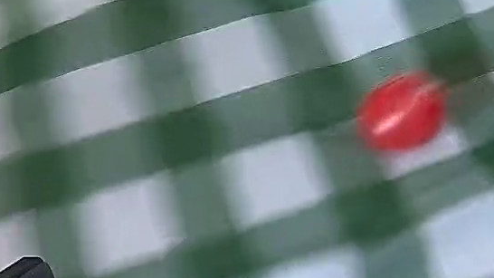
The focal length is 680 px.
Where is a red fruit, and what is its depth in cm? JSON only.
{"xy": [401, 113], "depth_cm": 25.6}
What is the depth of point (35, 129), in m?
0.28
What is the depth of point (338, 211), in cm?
25.4
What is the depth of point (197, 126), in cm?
27.5
